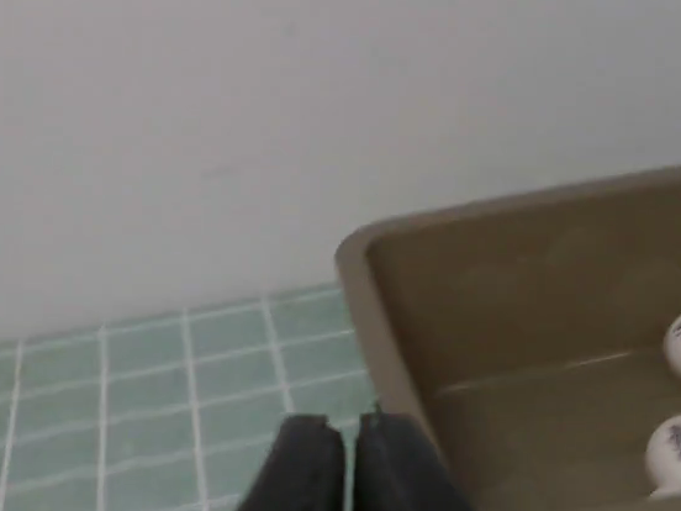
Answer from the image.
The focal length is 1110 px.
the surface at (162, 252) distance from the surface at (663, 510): 36.6 cm
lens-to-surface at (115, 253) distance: 63.7 cm
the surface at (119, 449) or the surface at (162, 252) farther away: the surface at (162, 252)
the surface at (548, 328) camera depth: 55.4 cm
